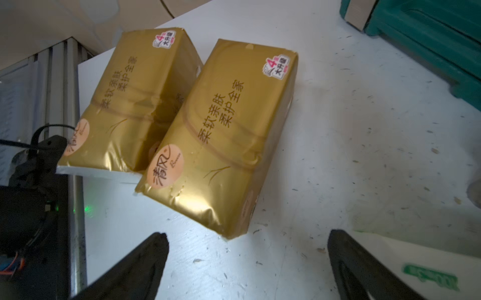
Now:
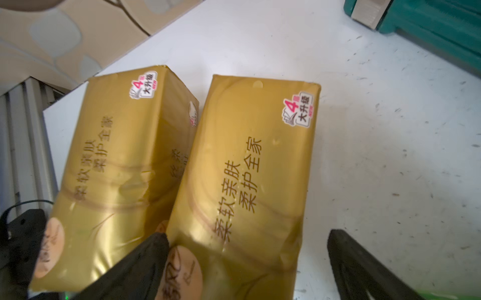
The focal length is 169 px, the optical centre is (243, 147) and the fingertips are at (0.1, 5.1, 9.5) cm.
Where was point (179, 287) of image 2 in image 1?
[166, 168]
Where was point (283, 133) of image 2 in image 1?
[261, 80]
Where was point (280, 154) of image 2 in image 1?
[256, 94]
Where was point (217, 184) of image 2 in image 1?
[206, 108]
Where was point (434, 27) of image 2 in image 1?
[405, 30]
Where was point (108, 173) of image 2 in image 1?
[127, 92]
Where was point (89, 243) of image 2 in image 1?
[107, 135]
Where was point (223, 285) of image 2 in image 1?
[197, 170]
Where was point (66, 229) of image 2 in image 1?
[91, 126]
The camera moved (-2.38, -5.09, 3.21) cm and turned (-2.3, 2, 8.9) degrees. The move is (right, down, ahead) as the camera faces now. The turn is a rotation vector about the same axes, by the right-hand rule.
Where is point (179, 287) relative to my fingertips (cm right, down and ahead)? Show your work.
Same point in image 1: (166, 168)
Lens distortion: small
Corrected for the turn = (166, 168) rotated by (2.3, -2, -8.9) degrees = (163, 174)
Disparity in y = 174 − 287 = -113 px
Pixels from centre = 174 − 147 = 27 px
Depth = (focal length × move down − pixels from centre × move ahead) / disparity = (169 × (-5.09) − 27 × 3.21) / (-113) = (-860.21 − 86.67) / (-113) = -946.88 / (-113) = 8.4 cm
Right of the camera ≈ -3.2 cm
Down from the camera ≈ 6.5 cm
From the fingertips = (right, down, depth) − fingertips = (-3.2, 6.5, 8.4) − (0.1, 5.1, 9.5) = (-3.3, 1.4, -1.1) cm
Would closing now pinch that exact spot? maybe
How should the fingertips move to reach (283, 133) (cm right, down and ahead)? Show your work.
Same point in image 1: (261, 80)
Lens distortion: small
Corrected for the turn = (261, 80) rotated by (2.3, -2, -8.9) degrees = (244, 71)
Disparity in y = 71 − 133 = -62 px
Pixels from centre = 71 − 147 = -76 px
Depth = (focal length × move down − pixels from centre × move ahead) / disparity = (169 × (-5.09) − (-76) × 3.21) / (-62) = (-860.21 − (-243.96)) / (-62) = -616.25 / (-62) = 9.9 cm
Right of the camera = (x − centre x) × depth / focal length = (283 − 243) × 9.9 / 169 = 2.3 cm
Down from the camera = (y − centre y) × depth / focal length = (133 − 147) × 9.9 / 169 = -0.8 cm
From the fingertips = (right, down, depth) − fingertips = (2.3, -0.8, 9.9) − (0.1, 5.1, 9.5) = (2.2, -5.9, 0.4) cm
Would closing now pinch that exact spot? no
